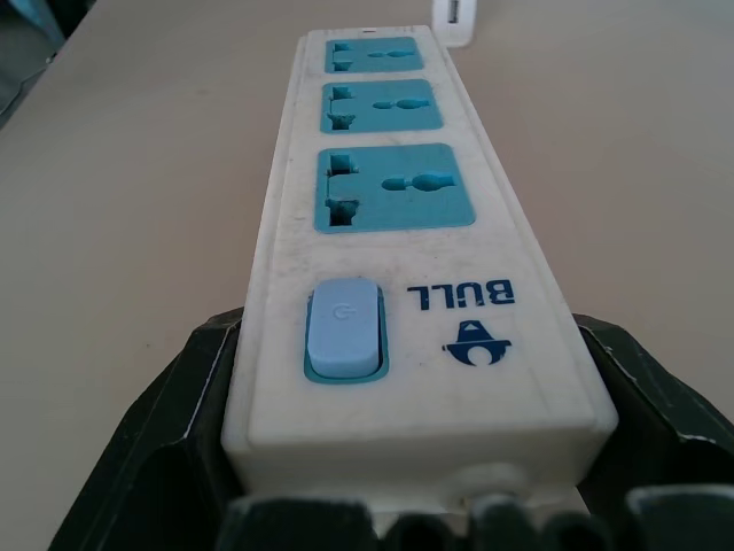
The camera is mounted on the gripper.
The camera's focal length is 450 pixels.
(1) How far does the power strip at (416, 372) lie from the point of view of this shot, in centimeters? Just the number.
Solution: 6.6
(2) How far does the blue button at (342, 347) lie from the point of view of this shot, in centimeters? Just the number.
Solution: 6.6
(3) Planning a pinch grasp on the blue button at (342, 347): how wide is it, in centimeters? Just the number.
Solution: 1.0
